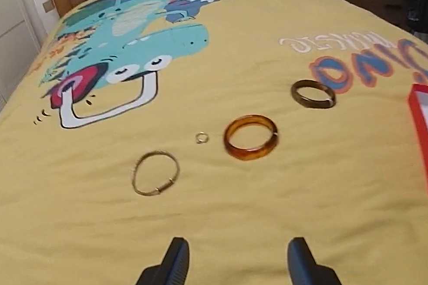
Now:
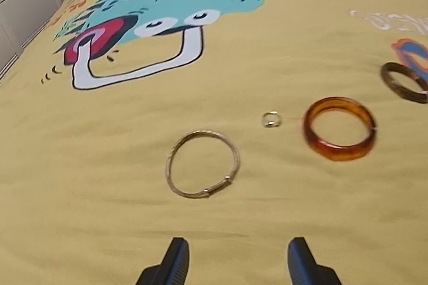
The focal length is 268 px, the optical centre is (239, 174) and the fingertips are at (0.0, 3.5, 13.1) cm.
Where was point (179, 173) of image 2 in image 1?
[140, 180]
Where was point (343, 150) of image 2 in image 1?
[251, 152]
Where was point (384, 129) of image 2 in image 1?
[287, 133]
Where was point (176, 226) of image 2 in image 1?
[139, 215]
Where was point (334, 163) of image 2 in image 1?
[244, 162]
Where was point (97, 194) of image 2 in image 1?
[86, 200]
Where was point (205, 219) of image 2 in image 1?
[156, 208]
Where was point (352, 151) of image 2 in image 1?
[258, 151]
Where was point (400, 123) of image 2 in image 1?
[302, 126]
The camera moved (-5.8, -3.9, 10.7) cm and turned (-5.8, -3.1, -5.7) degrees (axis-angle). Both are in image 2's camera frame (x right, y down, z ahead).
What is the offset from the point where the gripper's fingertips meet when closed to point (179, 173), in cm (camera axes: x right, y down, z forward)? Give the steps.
Same point in image 1: (140, 180)
Lens distortion: small
Corrected for the turn = (140, 180) rotated by (5.8, 3.1, 5.7) degrees = (157, 144)
Parallax in y = 144 - 173 = -29 px
Pixels from centre = 144 - 174 = -30 px
Depth = (focal length * move down - pixels from centre * move ahead) / parallax = (268 * (-3.9) - (-30) * 10.7) / (-29) = (-1045.2 - (-321)) / (-29) = -724.2 / (-29) = 25.0 cm
Right of the camera = (x - centre x) * depth / focal length = (179 - 239) * 25.0 / 268 = -5.6 cm
Down from the camera = (y - centre y) * depth / focal length = (173 - 174) * 25.0 / 268 = -0.1 cm
From the fingertips = (right, down, depth) - fingertips = (-5.6, -0.1, 25.0) - (0.0, 3.5, 13.1) = (-5.6, -3.6, 11.9) cm
Between the fingers? no
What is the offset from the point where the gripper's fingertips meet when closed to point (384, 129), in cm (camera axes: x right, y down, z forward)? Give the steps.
Same point in image 1: (287, 133)
Lens distortion: too large to triangulate
Depth ~ 24.6 cm
Right of the camera ~ 15.1 cm
Down from the camera ~ -4.6 cm
From the fingertips = (right, down, depth) - fingertips = (15.1, -4.6, 24.6) - (0.0, 3.5, 13.1) = (15.1, -8.1, 11.5) cm
Between the fingers? no
